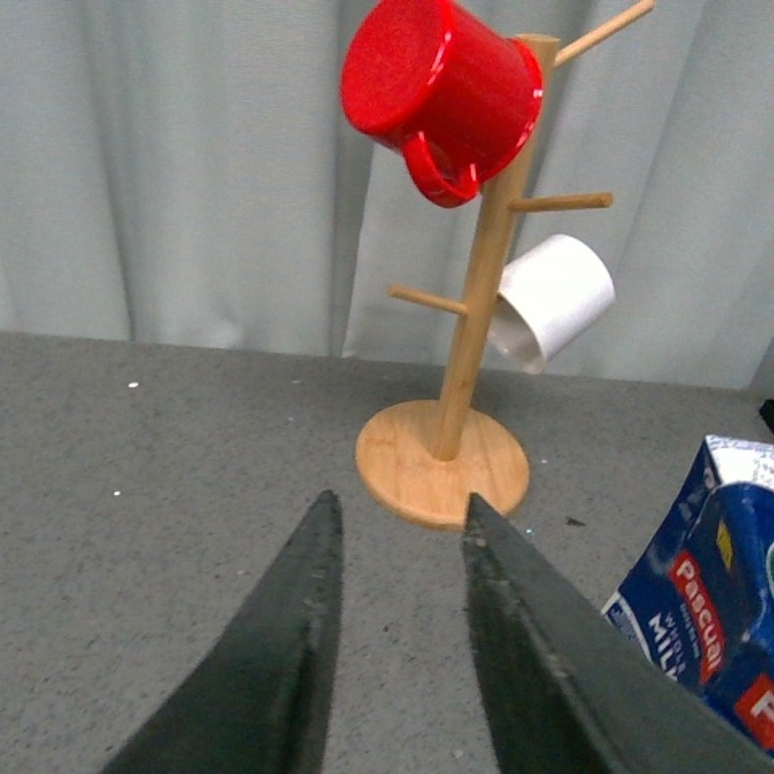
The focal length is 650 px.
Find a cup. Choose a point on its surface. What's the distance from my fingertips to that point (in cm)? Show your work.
Where the fingertips would meet: at (400, 514), depth: about 10.2 cm
Cup: at (441, 89), depth: about 27.1 cm
Ahead = object depth - fingertip depth = 27.1 - 10.2 = 16.9 cm
Right of the fingertips: about 3.5 cm
Down from the fingertips: about -14.8 cm
Total distance = sqrt(ahead^2 + right^2 + down^2) = sqrt(16.9^2 + 3.5^2 + (-14.8)^2) = 22.7 cm
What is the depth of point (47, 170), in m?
0.511
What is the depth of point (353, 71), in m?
0.300
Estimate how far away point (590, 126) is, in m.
0.464
